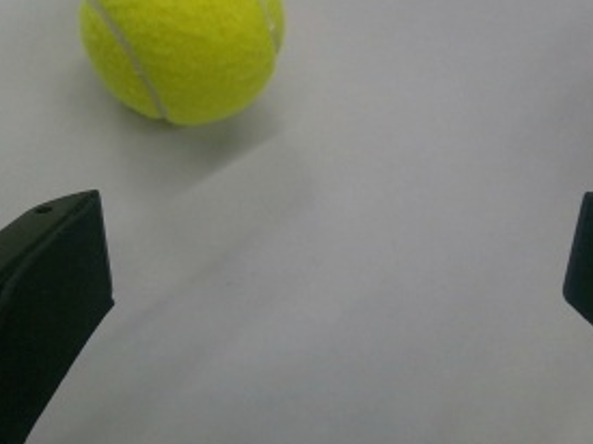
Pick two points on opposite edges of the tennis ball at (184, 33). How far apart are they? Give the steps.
Actual size ~ 6.2 cm
Edges: (83, 33), (283, 33)
Apparent size = 283 - 83 = 200 px
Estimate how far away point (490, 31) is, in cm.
26.6
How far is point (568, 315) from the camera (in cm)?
20.7
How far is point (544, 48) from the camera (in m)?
0.276
